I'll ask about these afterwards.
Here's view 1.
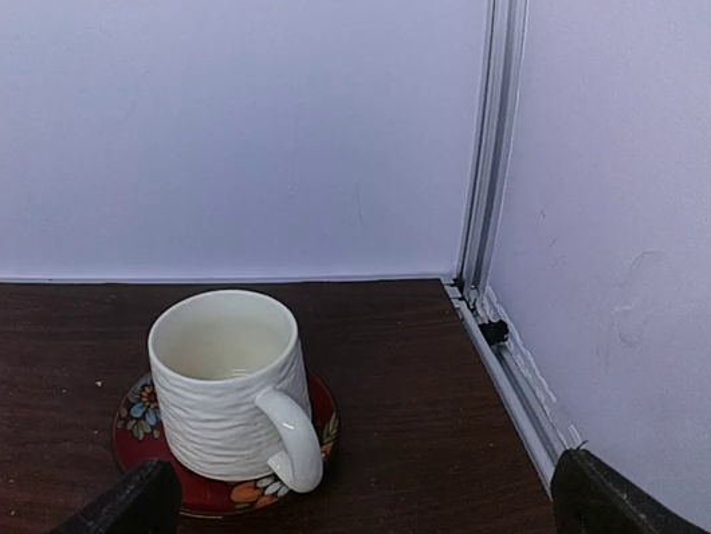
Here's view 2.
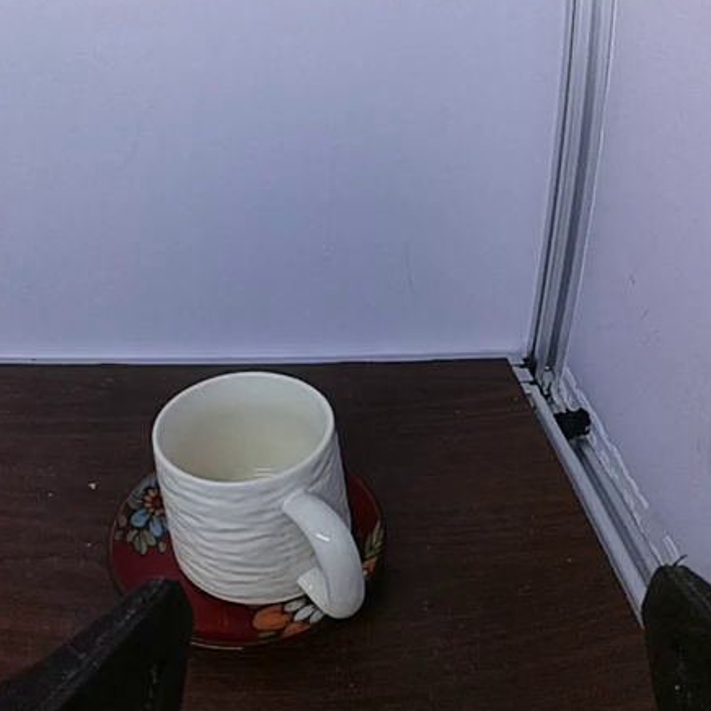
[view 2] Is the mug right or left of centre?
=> left
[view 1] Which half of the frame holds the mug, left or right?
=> left
